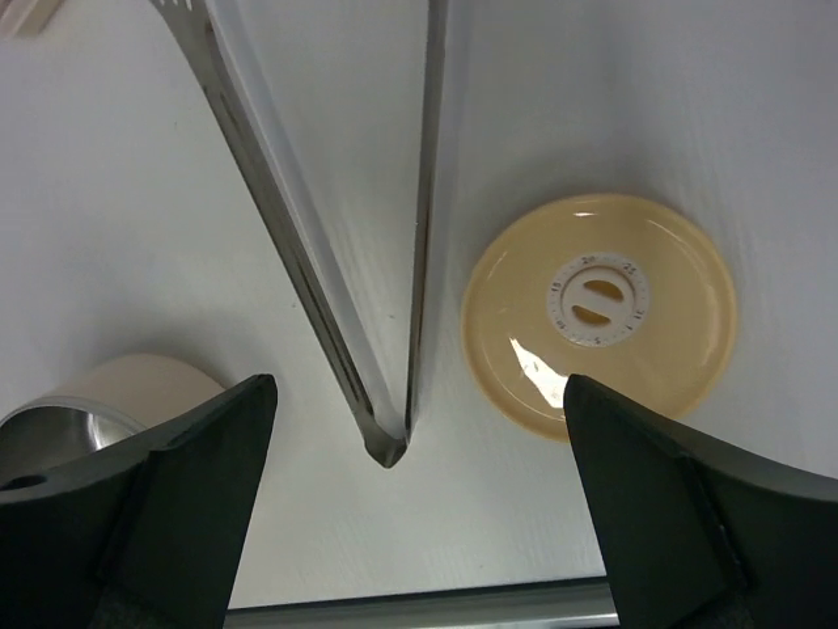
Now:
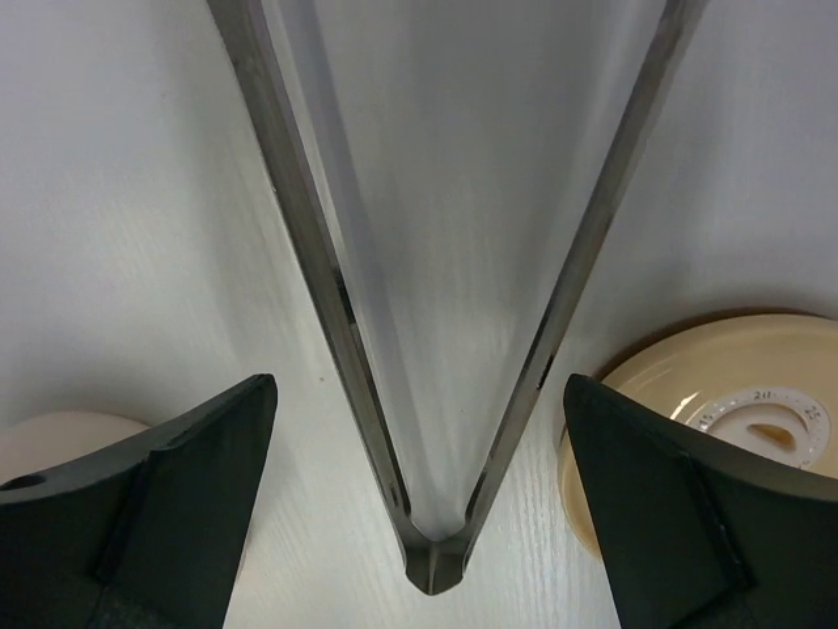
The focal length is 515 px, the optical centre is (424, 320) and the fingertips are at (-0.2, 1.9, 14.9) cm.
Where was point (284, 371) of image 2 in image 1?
[270, 308]
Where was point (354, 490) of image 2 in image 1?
[329, 397]
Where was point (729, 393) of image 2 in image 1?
[565, 261]
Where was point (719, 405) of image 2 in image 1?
[563, 273]
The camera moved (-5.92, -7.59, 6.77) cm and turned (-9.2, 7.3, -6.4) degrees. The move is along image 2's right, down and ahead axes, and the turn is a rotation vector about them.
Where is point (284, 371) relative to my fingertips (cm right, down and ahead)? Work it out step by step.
In image 1: (270, 308)
Lens distortion: small
With the camera's turn undone = (270, 308) rotated by (9.2, -7.3, 6.4) degrees = (199, 199)
Disparity in y = 199 − 371 = -172 px
Pixels from centre = 199 − 320 = -121 px
Depth = (focal length × move down − pixels from centre × move ahead) / disparity = (515 × (-7.59) − (-121) × 6.77) / (-172) = (-3908.85 − (-819.17)) / (-172) = -3089.68 / (-172) = 18.0 cm
Right of the camera = (x − centre x) × depth / focal length = (284 − 424) × 18.0 / 515 = -4.9 cm
Down from the camera = (y − centre y) × depth / focal length = (371 − 320) × 18.0 / 515 = 1.8 cm
From the fingertips = (right, down, depth) − fingertips = (-4.9, 1.8, 18.0) − (-0.2, 1.9, 14.9) = (-4.7, -0.1, 3.1) cm
Between the fingers? no
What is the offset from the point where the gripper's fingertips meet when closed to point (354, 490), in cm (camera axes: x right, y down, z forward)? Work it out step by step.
In image 1: (329, 397)
Lens distortion: small
With the camera's turn undone = (329, 397) rotated by (9.2, -7.3, 6.4) degrees = (257, 300)
Disparity in y = 300 − 490 = -190 px
Pixels from centre = 300 − 320 = -20 px
Depth = (focal length × move down − pixels from centre × move ahead) / disparity = (515 × (-7.59) − (-20) × 6.77) / (-190) = (-3908.85 − (-135.4)) / (-190) = -3773.45 / (-190) = 19.9 cm
Right of the camera = (x − centre x) × depth / focal length = (354 − 424) × 19.9 / 515 = -2.7 cm
Down from the camera = (y − centre y) × depth / focal length = (490 − 320) × 19.9 / 515 = 6.6 cm
From the fingertips = (right, down, depth) − fingertips = (-2.7, 6.6, 19.9) − (-0.2, 1.9, 14.9) = (-2.5, 4.7, 5.0) cm
Between the fingers? no
